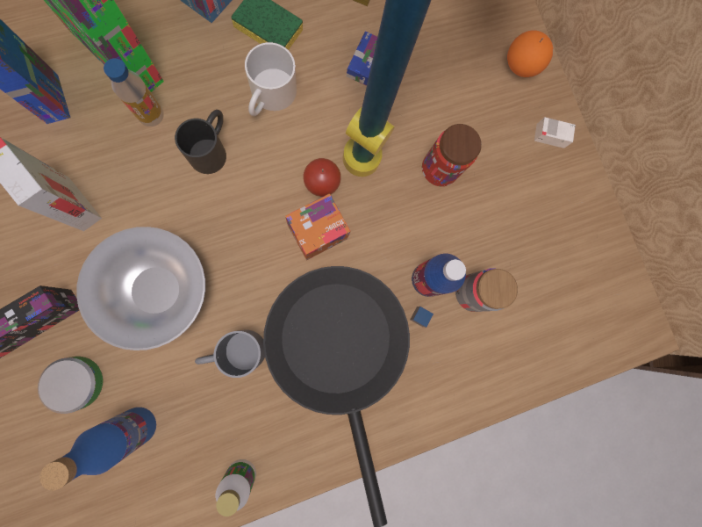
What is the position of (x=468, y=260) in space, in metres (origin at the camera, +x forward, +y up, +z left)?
(0.793, 0.006, -0.214)

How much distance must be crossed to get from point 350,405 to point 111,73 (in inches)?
24.43

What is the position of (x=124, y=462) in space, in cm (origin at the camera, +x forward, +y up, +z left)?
(69.8, -31.9, 36.5)

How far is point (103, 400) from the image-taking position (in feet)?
2.322

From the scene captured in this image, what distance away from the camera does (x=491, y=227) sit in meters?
0.806

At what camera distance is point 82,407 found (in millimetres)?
677

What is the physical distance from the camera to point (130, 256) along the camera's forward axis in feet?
2.377

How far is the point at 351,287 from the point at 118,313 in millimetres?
387

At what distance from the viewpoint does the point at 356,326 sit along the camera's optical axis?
29.76 inches

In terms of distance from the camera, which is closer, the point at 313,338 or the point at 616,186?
the point at 313,338

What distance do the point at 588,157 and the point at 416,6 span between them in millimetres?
614

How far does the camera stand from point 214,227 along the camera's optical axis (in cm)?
76.0

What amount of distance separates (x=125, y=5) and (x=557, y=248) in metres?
0.915

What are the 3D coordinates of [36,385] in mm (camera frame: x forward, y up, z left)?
(702, -196, 508)

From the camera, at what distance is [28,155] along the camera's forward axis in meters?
0.636

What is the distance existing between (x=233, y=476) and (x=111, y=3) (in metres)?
0.681

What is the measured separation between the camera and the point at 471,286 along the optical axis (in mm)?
699

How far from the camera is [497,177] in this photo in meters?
0.820

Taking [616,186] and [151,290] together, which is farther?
[616,186]

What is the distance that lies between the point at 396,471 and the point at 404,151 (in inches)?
46.31
